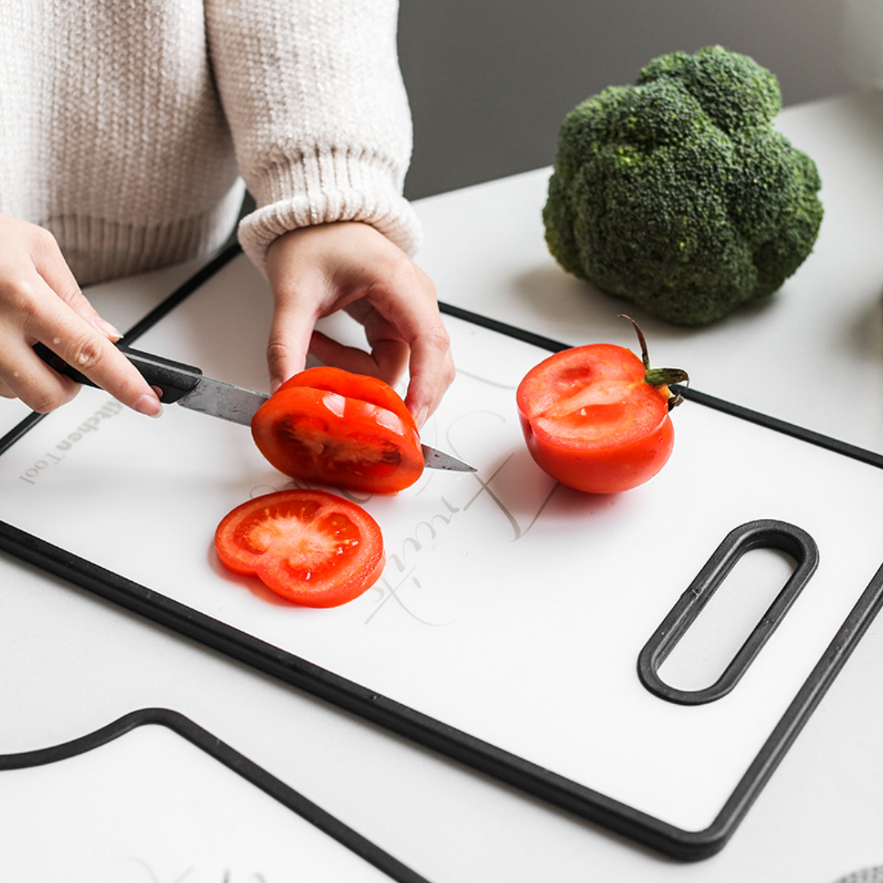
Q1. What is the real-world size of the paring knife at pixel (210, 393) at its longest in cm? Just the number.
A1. 20

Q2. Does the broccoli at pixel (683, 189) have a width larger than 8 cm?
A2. yes

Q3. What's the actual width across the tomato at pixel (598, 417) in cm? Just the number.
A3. 7

